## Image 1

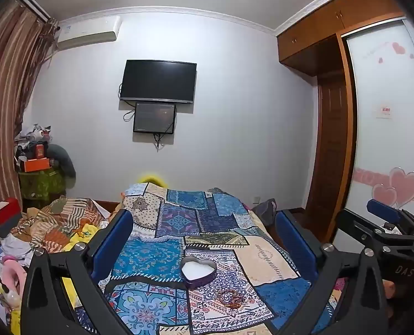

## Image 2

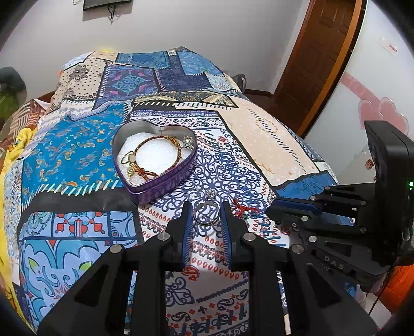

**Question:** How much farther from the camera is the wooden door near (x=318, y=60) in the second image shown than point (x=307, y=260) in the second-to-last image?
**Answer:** 3 feet

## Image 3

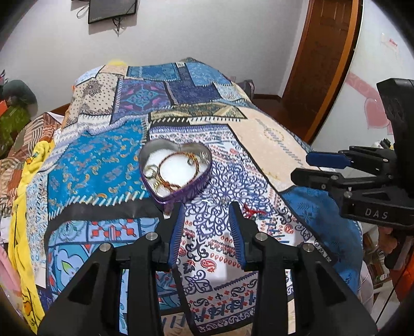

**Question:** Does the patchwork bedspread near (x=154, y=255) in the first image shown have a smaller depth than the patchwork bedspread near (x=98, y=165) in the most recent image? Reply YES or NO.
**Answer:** NO

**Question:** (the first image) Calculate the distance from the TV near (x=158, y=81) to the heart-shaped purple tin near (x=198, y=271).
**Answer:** 5 feet

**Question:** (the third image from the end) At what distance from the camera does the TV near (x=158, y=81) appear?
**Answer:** 5 feet

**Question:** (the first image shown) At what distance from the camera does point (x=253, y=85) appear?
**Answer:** 6 feet

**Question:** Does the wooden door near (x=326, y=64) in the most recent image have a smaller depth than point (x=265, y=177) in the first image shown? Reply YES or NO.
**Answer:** YES

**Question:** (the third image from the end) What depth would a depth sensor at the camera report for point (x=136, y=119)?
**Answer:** 5 feet

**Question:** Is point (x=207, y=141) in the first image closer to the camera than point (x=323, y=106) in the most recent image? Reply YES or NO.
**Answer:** NO

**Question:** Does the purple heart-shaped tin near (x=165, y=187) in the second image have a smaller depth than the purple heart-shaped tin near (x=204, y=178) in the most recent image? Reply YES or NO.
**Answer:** YES

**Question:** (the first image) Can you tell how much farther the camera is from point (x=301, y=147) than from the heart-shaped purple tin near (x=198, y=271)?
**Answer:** 5 feet

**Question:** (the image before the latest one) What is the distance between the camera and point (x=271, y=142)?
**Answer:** 1 foot

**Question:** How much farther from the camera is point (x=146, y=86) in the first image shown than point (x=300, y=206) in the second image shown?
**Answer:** 4 feet

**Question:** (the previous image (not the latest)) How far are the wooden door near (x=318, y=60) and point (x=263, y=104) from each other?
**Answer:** 3 feet

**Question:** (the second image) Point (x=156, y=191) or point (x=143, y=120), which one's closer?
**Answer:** Point (x=156, y=191)

